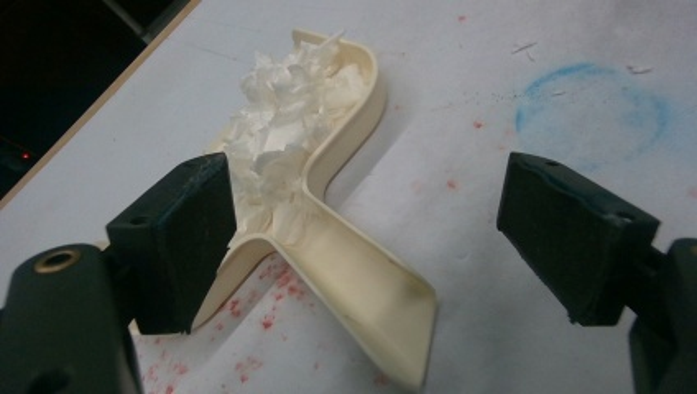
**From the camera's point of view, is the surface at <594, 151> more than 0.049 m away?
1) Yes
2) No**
1) Yes

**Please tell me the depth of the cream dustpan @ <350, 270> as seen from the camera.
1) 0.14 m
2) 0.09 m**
1) 0.14 m

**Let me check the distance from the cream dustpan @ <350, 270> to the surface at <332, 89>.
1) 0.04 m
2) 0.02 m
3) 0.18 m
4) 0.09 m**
4) 0.09 m

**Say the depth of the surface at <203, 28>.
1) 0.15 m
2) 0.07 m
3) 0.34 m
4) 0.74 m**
3) 0.34 m

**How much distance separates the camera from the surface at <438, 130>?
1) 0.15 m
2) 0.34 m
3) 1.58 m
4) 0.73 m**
1) 0.15 m

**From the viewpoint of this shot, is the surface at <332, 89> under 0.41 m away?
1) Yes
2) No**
1) Yes

